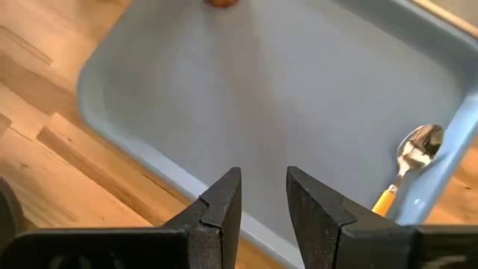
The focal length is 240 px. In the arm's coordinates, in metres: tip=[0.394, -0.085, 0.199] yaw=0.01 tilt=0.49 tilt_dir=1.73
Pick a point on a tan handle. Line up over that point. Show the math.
Tan handle: pixel (382, 205)
Spot straight below the gripper: (265, 169)
Offset right in the image: about 0.142 m
Offset up in the image: about -0.044 m
Image right, in the arm's axes = (cos(yaw), sin(yaw)) = (cos(0.01), sin(0.01)) = (1.000, 0.010)
Image up, in the arm's axes = (-sin(yaw), cos(yaw)) = (-0.010, 1.000)
Move = offset right * image right + offset up * image up = 0.142 * (1.000, 0.010) + (-0.044) * (-0.010, 1.000) = (0.142, -0.043) m
Target = tip + move = (0.394, -0.085) + (0.142, -0.043) = (0.536, -0.128) m
Length of the move = sqrt(0.142^2 + (-0.043)^2) = 0.148 m
Already lined up (within 0.02 m)? 0.148 >= 0.02, so no
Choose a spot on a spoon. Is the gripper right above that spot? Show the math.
Spoon: pixel (419, 146)
Spot straight below the gripper: (265, 169)
Offset right in the image: about 0.184 m
Offset up in the image: about 0.027 m
Image right, in the arm's axes = (cos(yaw), sin(yaw)) = (cos(0.01), sin(0.01)) = (1.000, 0.010)
Image up, in the arm's axes = (-sin(yaw), cos(yaw)) = (-0.010, 1.000)
Move = offset right * image right + offset up * image up = 0.184 * (1.000, 0.010) + 0.027 * (-0.010, 1.000) = (0.184, 0.029) m
Target = tip + move = (0.394, -0.085) + (0.184, 0.029) = (0.578, -0.056) m
Length of the move = sqrt(0.184^2 + 0.029^2) = 0.186 m
Lined up (within 0.02 m)? 0.186 >= 0.02, so no
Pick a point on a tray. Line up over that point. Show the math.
Tray: pixel (266, 85)
Spot straight below the gripper: (265, 169)
Offset right in the image: about 0.002 m
Offset up in the image: about 0.110 m
Image right, in the arm's axes = (cos(yaw), sin(yaw)) = (cos(0.01), sin(0.01)) = (1.000, 0.010)
Image up, in the arm's axes = (-sin(yaw), cos(yaw)) = (-0.010, 1.000)
Move = offset right * image right + offset up * image up = 0.002 * (1.000, 0.010) + 0.110 * (-0.010, 1.000) = (0.001, 0.110) m
Target = tip + move = (0.394, -0.085) + (0.001, 0.110) = (0.395, 0.025) m
Length of the move = sqrt(0.001^2 + 0.110^2) = 0.110 m
Already lined up (within 0.02 m)? 0.110 >= 0.02, so no
